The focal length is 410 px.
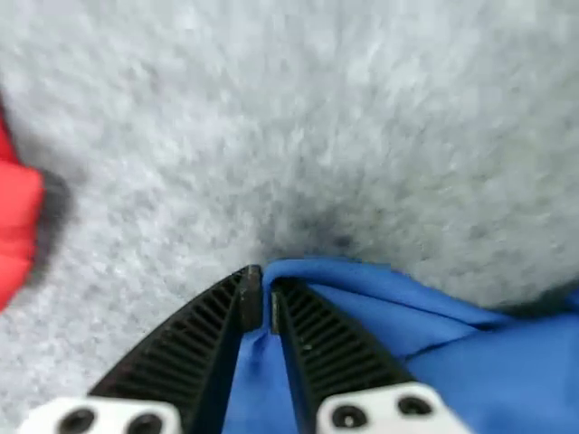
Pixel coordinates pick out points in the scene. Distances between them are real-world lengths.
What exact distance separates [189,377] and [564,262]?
0.359ft

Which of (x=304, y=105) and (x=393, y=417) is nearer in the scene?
(x=393, y=417)

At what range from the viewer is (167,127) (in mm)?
98

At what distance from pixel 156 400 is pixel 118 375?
11mm

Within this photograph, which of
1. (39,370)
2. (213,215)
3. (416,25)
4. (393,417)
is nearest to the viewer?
(393,417)

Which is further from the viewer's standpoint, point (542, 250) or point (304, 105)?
point (542, 250)

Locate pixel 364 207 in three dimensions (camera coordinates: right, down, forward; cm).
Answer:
(2.3, -0.1, 11.0)

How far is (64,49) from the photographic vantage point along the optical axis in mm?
90

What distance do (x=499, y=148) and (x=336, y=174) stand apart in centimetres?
4.0

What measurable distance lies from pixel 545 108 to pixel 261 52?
0.067 metres

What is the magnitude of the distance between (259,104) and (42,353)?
116mm

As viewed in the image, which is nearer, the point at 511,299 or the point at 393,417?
the point at 393,417

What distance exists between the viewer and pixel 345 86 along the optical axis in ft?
0.318

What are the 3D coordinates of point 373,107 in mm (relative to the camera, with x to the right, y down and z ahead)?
(22, -25, 98)

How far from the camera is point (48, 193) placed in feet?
0.356

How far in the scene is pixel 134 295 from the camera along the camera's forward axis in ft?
0.418

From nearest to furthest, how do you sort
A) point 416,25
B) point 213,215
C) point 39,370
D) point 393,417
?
point 393,417 → point 416,25 → point 213,215 → point 39,370

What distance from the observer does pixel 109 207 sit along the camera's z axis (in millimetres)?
110

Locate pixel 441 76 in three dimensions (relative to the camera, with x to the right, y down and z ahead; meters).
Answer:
(0.037, -0.031, 0.094)

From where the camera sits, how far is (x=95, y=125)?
3.86 inches

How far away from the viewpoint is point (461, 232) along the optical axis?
0.115m

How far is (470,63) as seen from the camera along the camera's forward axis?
0.302ft
